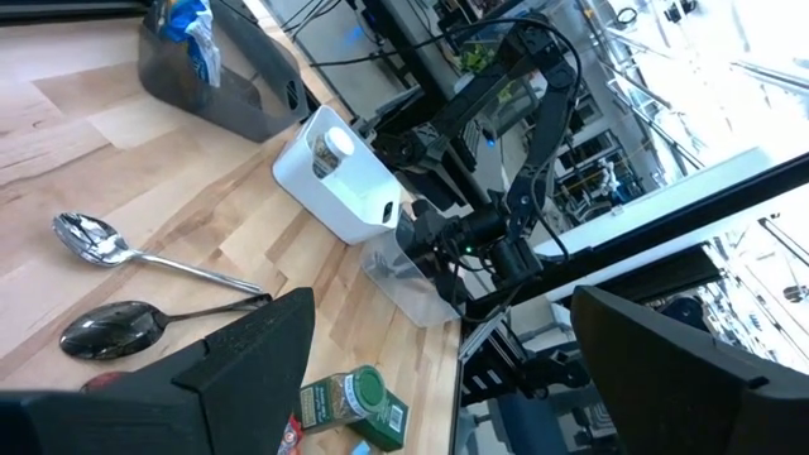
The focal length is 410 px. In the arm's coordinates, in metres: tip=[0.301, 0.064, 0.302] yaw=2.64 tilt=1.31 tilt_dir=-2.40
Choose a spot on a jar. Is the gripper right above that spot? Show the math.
Jar: pixel (341, 398)
Going straight down, the gripper lands: below the picture
Offset right in the picture: about 0.174 m
Offset up in the picture: about 0.100 m
Picture right, in the arm's axes = (cos(yaw), sin(yaw)) = (cos(2.64), sin(2.64)) = (-0.877, 0.481)
Picture up, in the arm's axes = (-sin(yaw), cos(yaw)) = (-0.481, -0.877)
Move = offset right * picture right + offset up * picture up = 0.174 * (-0.877, 0.481) + 0.100 * (-0.481, -0.877) = (-0.201, -0.004) m
New position = tip + move = (0.301, 0.064) + (-0.201, -0.004) = (0.100, 0.060) m
Distance to move = sqrt((-0.201)^2 + (-0.004)^2) = 0.201 m
Lined up (within 0.02 m)? 0.201 >= 0.02, so no
